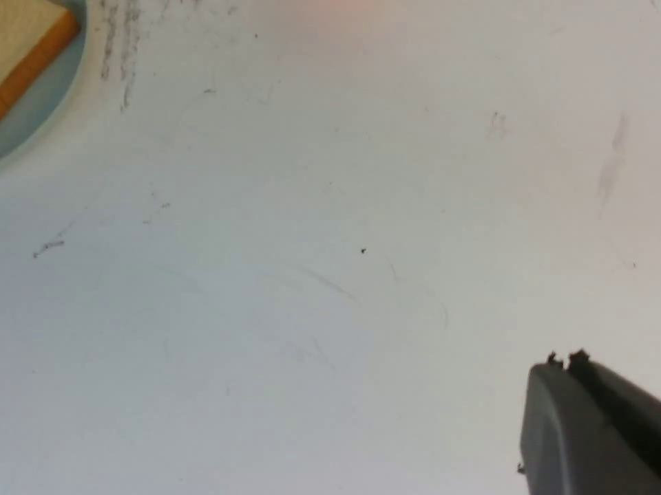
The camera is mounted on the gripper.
does the spot at (311, 152) exceed 200 millimetres in distance from the camera
Write 1 for yes and 0 for no.
1
Find the depth of the spot at (410, 390). Give it in millimetres.
309 millimetres.
Estimate how far from the lens the spot at (474, 174) is. Give it in millimetres.
342 millimetres.
Measure how far the spot at (520, 287) and the spot at (549, 322) are from each other. Give it in millimetres.
23 millimetres.
Please give distance of the spot at (311, 152) from the spot at (404, 174). Give it in millimetres.
52 millimetres.
In this photo, does the spot at (549, 322) lie less than 430 millimetres from the point the shot was taken from? Write 1 for yes and 0 for no.
1
